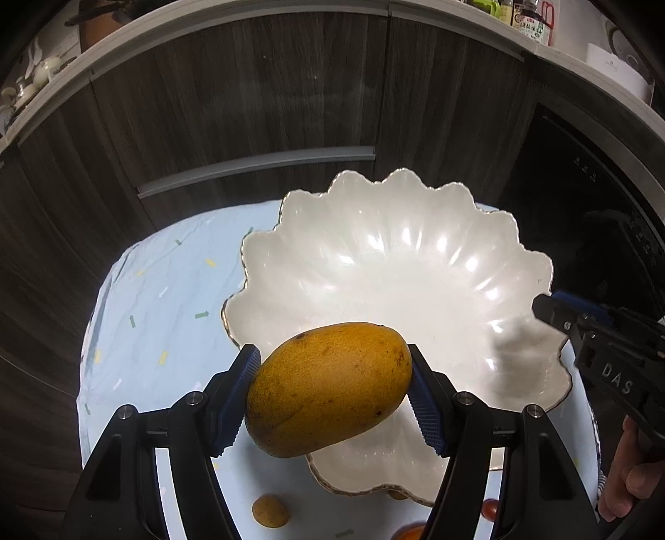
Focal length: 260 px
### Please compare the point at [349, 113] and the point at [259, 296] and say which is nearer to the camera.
the point at [259, 296]

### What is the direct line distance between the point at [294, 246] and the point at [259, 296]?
5.9 centimeters

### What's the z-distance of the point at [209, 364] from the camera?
20.0 centimeters

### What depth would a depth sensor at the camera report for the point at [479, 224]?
23.1 centimeters

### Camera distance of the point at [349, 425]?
8.1 centimeters

